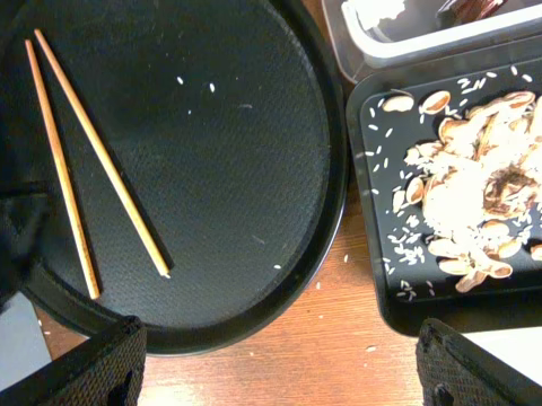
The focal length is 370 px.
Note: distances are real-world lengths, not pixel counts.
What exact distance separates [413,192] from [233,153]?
0.147 m

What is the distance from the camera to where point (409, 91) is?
26.8cm

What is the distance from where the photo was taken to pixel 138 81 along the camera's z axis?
31.4 cm

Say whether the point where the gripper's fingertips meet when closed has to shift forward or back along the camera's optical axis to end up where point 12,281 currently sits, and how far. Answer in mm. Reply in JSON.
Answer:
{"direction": "forward", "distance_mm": 116}

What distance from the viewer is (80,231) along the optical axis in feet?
1.150

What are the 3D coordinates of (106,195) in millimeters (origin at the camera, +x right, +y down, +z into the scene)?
(-151, -7, 340)

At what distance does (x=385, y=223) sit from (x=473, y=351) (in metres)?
0.223

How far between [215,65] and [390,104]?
5.58 inches

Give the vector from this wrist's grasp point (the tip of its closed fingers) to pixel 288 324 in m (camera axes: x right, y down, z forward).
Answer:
(0.014, 0.073, 0.231)

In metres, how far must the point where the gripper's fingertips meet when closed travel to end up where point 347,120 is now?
0.191

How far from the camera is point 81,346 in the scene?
74mm

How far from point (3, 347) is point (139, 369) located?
1.160 ft

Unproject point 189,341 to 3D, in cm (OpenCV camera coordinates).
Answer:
(-7.5, 12.7, 33.7)

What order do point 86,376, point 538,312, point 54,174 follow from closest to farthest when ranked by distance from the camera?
1. point 86,376
2. point 538,312
3. point 54,174

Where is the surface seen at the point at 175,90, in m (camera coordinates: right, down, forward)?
(-0.080, -0.094, 0.308)

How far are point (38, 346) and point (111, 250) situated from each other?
0.466ft

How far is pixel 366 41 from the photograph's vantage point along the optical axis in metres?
0.178

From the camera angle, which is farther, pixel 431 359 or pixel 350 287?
pixel 350 287

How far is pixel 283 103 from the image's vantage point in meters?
0.290

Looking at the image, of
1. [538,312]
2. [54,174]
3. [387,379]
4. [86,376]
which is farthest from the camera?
[54,174]

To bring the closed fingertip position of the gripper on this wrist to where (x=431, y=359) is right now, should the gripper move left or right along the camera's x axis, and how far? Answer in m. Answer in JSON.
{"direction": "right", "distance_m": 0.036}

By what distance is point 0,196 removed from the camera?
219 millimetres

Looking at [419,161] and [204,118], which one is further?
[204,118]

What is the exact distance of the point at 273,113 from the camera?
0.962 feet

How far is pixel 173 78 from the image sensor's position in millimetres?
307

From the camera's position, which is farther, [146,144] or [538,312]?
[146,144]

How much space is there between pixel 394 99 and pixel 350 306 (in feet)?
0.561
